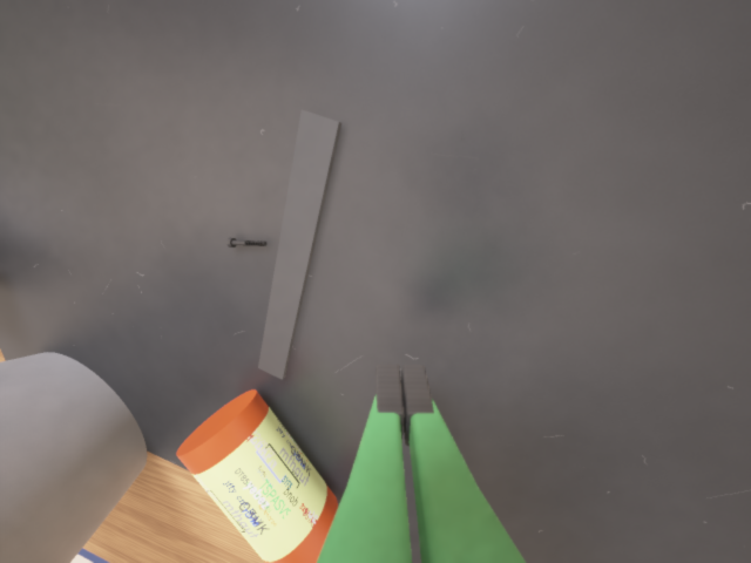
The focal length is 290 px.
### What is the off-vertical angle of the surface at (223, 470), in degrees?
59 deg.

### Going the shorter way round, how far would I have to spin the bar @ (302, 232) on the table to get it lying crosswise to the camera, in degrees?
72 deg.

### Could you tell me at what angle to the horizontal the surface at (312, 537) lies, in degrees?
62 deg.

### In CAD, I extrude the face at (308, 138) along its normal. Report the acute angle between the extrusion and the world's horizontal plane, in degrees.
90 deg.

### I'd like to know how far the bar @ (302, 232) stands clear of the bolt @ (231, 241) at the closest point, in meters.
0.008m.

